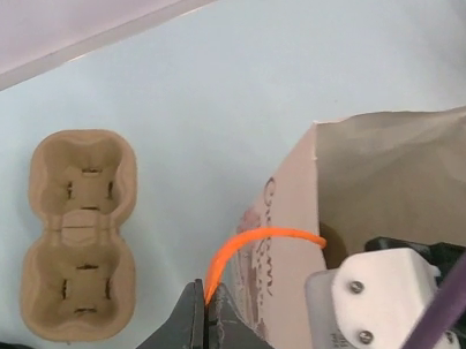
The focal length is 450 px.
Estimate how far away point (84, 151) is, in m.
0.475
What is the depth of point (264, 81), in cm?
55.8
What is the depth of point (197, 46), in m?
0.569
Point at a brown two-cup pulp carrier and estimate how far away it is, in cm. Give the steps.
Pixel: (77, 282)
Edge pixels: (76, 340), (81, 131)
Span in the image = sqrt((81 - 76)**2 + (340 - 131)**2) = 209 px
Physical span ~ 21.1 cm
Depth = focal length * physical span / span in the image = 450 * 21.1 / 209 = 45.4 cm
